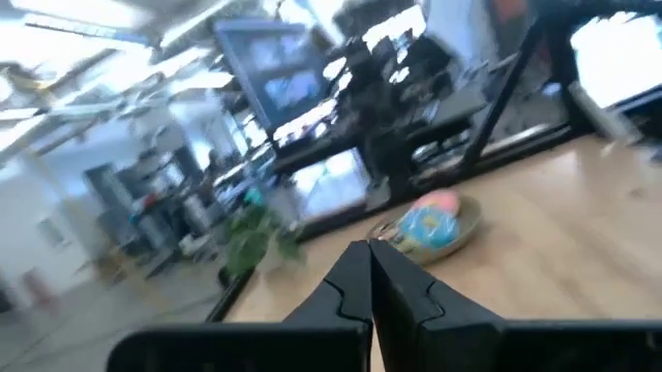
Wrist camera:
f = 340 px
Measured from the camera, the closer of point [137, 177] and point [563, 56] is point [563, 56].
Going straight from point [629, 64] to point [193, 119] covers 4.3 m.
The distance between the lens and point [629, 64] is 0.6 m.
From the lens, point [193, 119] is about 4.2 m away.
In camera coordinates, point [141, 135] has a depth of 4.1 m.
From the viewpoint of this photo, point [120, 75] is 4.0 m away.
